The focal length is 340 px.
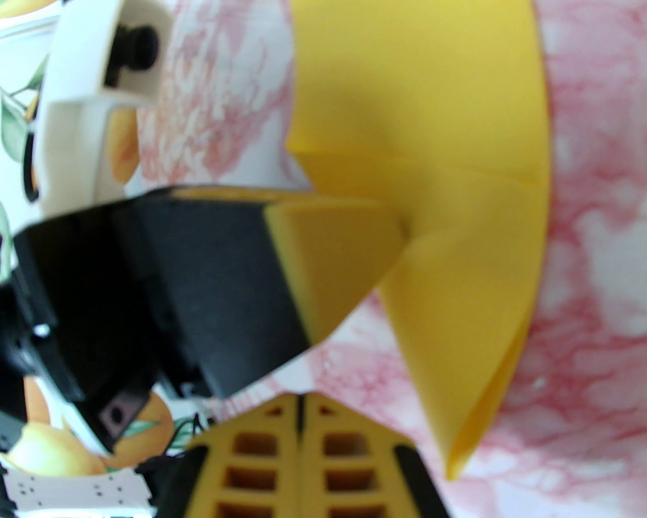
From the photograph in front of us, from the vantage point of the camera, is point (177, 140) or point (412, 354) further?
point (177, 140)

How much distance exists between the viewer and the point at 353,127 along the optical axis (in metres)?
0.10

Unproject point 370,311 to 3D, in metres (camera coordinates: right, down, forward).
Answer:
(0.023, 0.023, 0.117)

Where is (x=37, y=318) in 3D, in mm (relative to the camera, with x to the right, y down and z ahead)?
(-66, 18, 61)

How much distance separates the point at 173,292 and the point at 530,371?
0.09m

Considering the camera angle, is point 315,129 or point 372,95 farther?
point 315,129

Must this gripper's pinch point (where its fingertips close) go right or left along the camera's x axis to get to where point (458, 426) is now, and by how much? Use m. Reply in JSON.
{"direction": "right", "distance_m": 0.045}

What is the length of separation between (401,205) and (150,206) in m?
0.07

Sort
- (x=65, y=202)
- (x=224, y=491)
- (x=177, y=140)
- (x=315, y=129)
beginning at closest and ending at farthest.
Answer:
1. (x=224, y=491)
2. (x=65, y=202)
3. (x=315, y=129)
4. (x=177, y=140)

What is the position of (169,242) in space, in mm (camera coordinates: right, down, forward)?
(-32, -1, 75)

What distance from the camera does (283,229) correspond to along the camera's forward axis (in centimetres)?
7.1

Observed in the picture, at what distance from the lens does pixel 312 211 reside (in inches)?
2.90

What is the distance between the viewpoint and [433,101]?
0.08 m

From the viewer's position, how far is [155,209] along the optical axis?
0.07m

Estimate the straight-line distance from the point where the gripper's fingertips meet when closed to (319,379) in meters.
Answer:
0.07

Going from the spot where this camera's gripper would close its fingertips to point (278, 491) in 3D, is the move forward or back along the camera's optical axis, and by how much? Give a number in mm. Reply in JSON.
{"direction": "back", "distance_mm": 42}

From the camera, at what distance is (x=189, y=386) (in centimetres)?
9.3

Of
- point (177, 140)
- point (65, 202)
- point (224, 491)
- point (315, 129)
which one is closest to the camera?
point (224, 491)

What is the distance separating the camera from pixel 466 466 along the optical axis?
0.09 meters

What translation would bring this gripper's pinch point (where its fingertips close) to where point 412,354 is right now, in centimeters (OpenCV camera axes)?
(3.2, -1.5, 1.0)

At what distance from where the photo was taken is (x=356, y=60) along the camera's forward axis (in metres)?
0.10

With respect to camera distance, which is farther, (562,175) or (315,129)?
(315,129)

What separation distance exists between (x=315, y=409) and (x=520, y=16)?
0.355ft

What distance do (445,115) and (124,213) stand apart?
8.7 centimetres

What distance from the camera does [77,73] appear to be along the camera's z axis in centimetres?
7.3

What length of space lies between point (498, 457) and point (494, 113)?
100 millimetres
